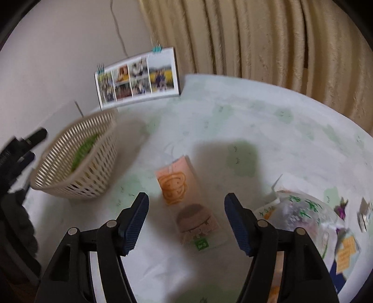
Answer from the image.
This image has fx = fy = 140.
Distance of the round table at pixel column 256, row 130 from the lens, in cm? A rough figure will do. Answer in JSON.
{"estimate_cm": 22}
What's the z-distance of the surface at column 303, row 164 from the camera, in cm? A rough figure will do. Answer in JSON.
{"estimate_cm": 15}
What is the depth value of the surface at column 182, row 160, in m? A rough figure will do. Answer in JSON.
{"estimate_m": 0.20}
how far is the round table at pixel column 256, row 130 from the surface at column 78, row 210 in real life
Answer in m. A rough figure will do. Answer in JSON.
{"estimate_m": 0.31}
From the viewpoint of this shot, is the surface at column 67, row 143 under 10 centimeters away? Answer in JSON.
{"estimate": false}
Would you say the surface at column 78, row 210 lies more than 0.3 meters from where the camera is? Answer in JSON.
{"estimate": false}
